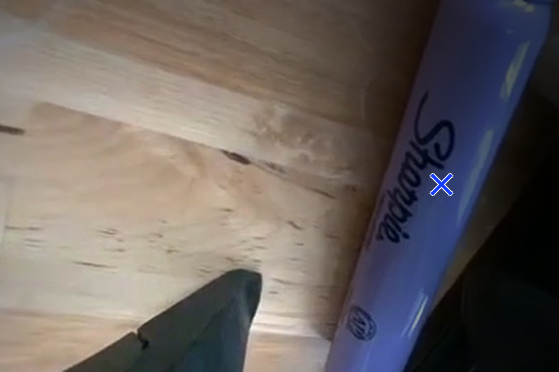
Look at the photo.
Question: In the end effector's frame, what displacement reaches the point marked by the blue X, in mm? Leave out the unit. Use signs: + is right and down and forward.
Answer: +13, -28, -14

